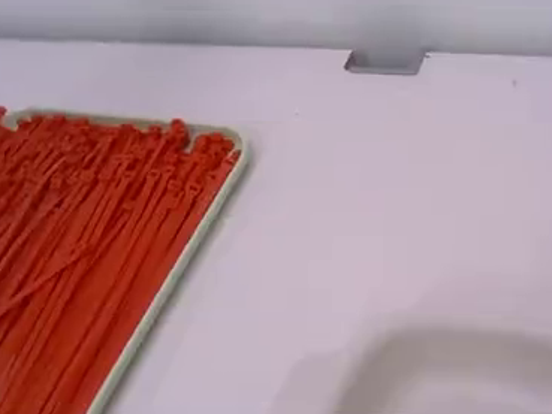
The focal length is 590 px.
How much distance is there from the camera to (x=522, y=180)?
1.214ft

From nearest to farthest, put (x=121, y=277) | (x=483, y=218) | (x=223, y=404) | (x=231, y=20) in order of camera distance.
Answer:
(x=223, y=404) < (x=483, y=218) < (x=121, y=277) < (x=231, y=20)

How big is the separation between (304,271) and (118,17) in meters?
0.397

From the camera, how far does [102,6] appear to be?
2.110 feet

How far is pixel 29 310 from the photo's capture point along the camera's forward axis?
405mm

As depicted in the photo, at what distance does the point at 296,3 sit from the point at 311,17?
1.7 cm

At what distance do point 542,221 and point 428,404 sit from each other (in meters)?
0.138

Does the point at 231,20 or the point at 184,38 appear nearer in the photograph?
the point at 231,20

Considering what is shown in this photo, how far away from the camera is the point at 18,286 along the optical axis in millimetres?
421

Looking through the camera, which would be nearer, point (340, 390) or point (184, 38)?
point (340, 390)

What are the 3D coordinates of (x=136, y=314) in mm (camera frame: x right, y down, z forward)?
(-86, 68, 377)

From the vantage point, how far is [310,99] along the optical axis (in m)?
0.491

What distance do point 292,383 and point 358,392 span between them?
5.8cm

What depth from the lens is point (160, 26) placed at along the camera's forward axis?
627mm

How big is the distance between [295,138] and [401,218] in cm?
12.3

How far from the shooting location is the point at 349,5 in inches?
20.24

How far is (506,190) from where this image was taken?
14.51 inches

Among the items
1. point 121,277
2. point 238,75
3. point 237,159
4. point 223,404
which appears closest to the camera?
point 223,404

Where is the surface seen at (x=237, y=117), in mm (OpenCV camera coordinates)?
(-30, -72, 501)

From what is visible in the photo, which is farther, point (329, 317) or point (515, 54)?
point (515, 54)

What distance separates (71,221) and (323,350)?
0.728ft

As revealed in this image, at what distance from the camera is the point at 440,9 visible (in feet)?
1.573

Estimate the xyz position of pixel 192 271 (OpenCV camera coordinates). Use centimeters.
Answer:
(-5.5, 4.4, 40.1)
